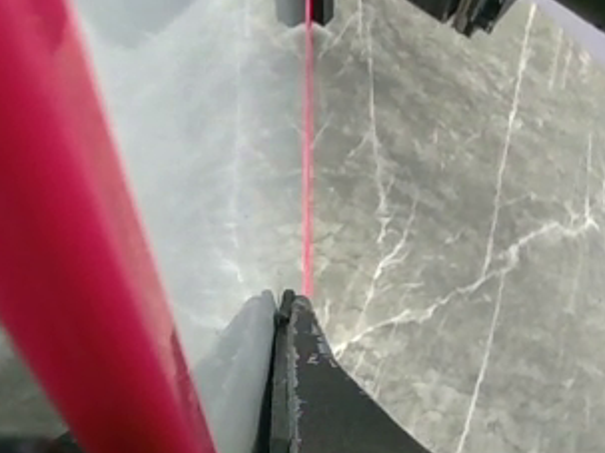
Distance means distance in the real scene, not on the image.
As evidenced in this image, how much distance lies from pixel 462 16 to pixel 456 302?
22.6 cm

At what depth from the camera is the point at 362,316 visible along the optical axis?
1.445 ft

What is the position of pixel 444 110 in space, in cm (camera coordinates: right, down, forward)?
(10.1, -8.3, 55.4)

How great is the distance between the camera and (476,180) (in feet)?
1.837

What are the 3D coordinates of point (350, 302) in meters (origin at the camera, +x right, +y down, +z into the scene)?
(0.027, 0.042, 0.437)

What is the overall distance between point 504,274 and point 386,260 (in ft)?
0.414

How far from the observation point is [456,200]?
535 mm

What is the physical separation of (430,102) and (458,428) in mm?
219

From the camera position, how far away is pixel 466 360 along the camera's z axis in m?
0.497

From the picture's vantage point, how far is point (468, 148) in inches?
22.21

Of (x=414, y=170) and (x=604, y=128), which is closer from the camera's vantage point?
(x=414, y=170)

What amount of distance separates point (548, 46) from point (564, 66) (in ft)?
0.089

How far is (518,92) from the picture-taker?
0.639m

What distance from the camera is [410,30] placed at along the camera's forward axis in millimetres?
552

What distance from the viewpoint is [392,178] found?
1.615 feet

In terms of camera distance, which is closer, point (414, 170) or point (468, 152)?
point (414, 170)

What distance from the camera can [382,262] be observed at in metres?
0.465

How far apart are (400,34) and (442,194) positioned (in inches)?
4.57

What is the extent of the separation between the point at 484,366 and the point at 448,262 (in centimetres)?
7.1

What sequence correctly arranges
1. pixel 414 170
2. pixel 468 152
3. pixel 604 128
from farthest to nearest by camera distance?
pixel 604 128 > pixel 468 152 > pixel 414 170

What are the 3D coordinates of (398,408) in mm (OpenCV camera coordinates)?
(54, 101, 442)

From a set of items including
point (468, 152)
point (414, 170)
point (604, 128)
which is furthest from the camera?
point (604, 128)
